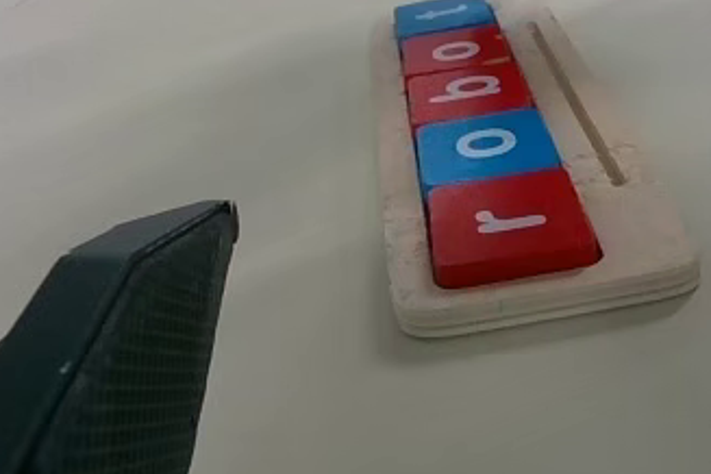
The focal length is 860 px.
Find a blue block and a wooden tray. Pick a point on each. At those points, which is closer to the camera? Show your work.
Blue block: pixel (507, 142), depth ≈ 23.2 cm
Wooden tray: pixel (649, 262), depth ≈ 19.1 cm
Depths: 19.1 < 23.2
Closer: wooden tray
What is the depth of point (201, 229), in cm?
9.3
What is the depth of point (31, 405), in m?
0.060
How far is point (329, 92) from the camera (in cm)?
30.9
